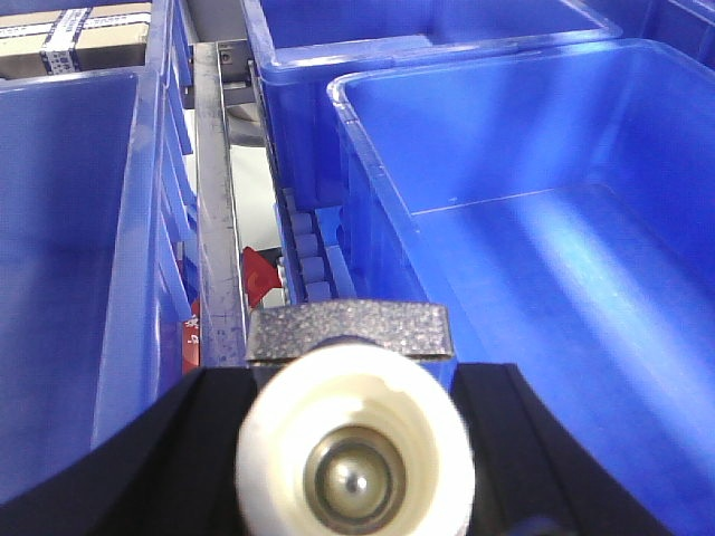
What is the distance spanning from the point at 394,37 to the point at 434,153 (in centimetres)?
50.3

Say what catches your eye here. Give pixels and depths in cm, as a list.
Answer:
- blue box (536, 257): 52.6 cm
- grey metal handle (349, 333): 10.3 cm
- white valve (355, 391): 9.1 cm

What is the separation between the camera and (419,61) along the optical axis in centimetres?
48.1

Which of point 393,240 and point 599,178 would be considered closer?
point 393,240

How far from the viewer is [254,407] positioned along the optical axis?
0.088 metres

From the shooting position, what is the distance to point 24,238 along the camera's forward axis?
512 millimetres

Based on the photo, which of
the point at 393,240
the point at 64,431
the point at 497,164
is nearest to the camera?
the point at 393,240

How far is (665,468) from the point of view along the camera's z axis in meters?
0.374

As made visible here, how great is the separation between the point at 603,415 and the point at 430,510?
1.239 feet

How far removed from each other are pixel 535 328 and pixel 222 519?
43.0cm

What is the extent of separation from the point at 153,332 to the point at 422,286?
132 mm

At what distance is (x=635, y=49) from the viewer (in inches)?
20.29

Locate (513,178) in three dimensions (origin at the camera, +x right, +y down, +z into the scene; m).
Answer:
(0.179, -0.070, 0.592)

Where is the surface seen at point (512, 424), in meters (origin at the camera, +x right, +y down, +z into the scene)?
(0.026, 0.029, 0.088)

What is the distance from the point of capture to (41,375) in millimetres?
437

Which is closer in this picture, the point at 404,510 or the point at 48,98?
the point at 404,510

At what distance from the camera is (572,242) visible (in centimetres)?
54.3

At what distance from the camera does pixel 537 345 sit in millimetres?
456
